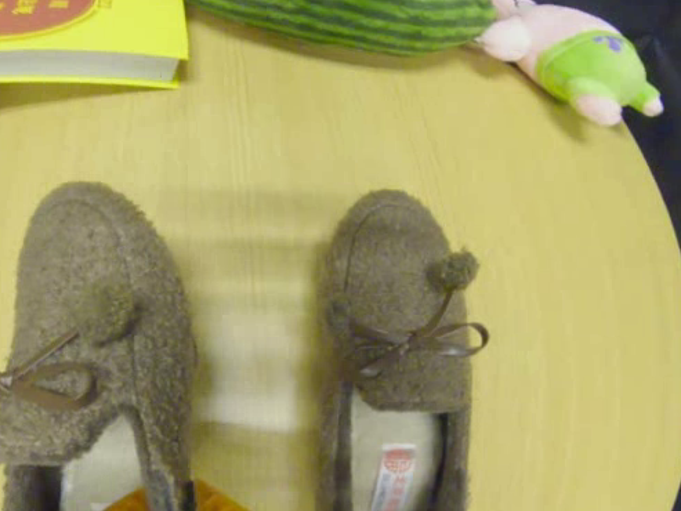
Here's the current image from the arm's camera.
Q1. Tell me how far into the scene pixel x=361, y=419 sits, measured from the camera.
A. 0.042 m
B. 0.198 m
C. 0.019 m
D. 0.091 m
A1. B.

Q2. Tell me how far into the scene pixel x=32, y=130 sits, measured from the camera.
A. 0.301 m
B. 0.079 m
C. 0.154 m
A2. A.

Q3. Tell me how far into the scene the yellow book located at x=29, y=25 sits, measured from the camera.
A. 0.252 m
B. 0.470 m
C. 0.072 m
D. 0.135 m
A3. A.

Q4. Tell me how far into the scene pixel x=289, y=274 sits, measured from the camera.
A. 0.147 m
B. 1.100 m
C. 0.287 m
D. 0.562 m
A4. C.

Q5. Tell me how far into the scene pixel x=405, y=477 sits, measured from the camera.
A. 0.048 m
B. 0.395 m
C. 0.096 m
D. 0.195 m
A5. D.

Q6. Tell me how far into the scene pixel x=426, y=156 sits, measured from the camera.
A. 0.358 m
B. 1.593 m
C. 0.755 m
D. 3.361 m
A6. A.

